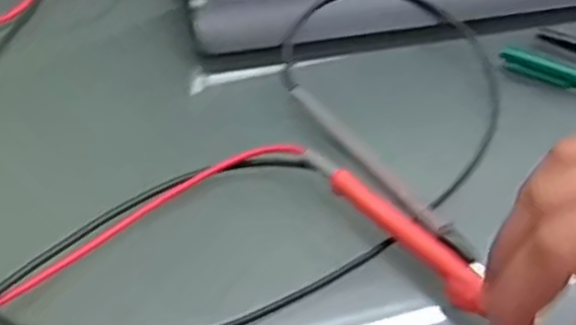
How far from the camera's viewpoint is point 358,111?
463mm

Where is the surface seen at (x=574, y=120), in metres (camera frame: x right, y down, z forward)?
(0.169, -0.025, 0.435)

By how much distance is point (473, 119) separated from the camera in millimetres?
425

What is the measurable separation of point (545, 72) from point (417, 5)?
84 millimetres

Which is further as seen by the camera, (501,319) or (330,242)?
(330,242)

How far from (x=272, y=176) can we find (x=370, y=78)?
0.393 feet

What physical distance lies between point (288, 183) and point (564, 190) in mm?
150

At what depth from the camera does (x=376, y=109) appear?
1.504ft

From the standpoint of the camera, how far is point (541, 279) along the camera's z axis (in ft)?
0.807

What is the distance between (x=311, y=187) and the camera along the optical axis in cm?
37.1

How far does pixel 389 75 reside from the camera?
453 millimetres

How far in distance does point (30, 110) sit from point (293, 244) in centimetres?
22.6

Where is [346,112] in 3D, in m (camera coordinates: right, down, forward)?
(0.037, -0.032, 0.466)

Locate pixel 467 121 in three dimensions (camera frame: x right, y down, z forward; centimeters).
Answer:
(10.4, -2.4, 42.8)

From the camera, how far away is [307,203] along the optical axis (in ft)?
1.222

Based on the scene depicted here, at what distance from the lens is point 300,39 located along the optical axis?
420mm

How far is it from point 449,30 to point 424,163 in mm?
81

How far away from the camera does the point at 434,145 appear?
441 millimetres
